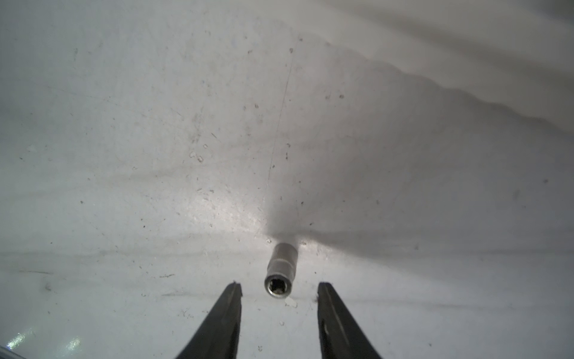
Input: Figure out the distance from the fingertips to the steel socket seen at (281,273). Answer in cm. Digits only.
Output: 0.8
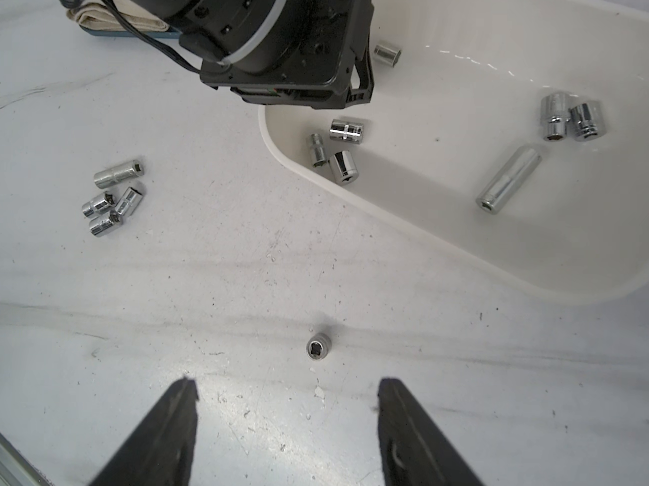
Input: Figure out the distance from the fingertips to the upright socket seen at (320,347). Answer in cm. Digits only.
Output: 15.7
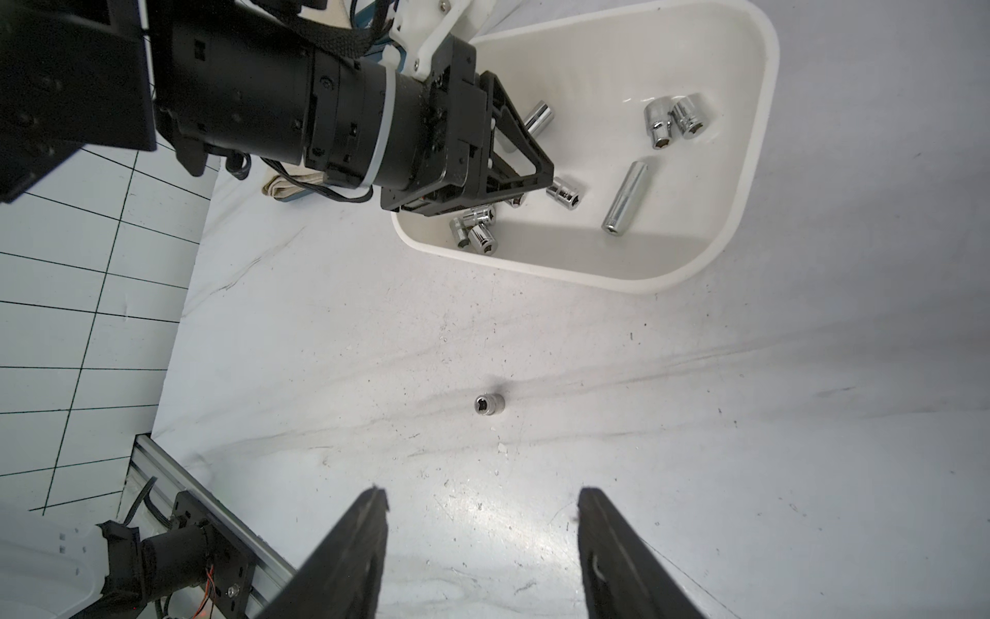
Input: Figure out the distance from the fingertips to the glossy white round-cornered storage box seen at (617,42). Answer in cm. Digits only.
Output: 27.5
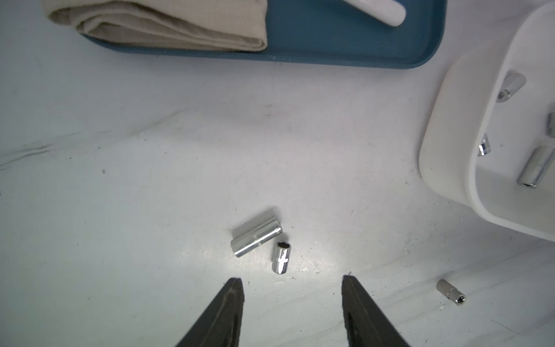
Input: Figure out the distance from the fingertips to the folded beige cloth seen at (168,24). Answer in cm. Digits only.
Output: 16.6
